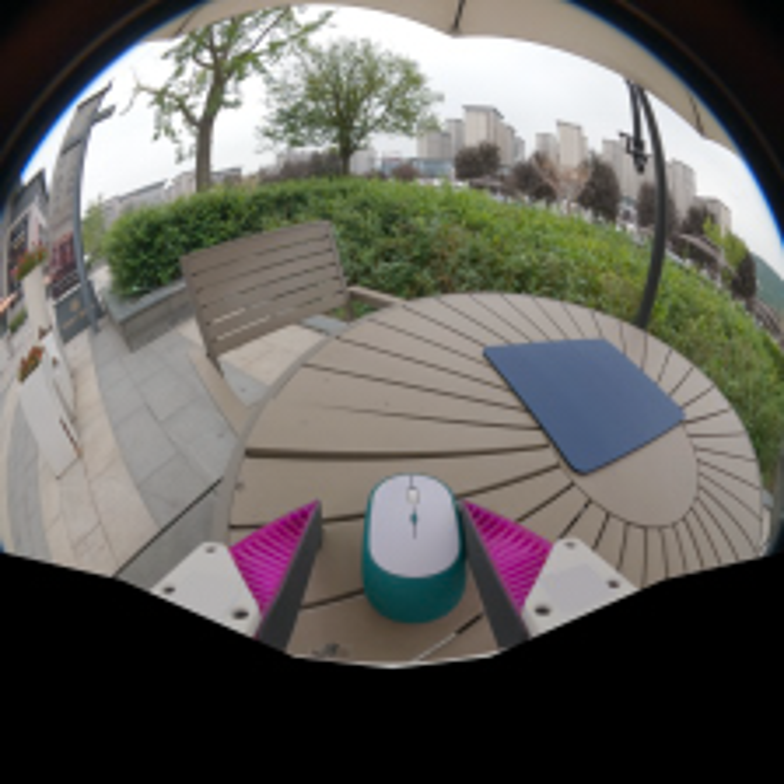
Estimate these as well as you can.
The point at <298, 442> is 0 cm above the table.
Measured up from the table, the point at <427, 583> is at 4 cm.
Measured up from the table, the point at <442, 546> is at 5 cm.
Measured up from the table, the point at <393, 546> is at 5 cm.
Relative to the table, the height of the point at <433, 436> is 0 cm.
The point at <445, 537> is 5 cm above the table.
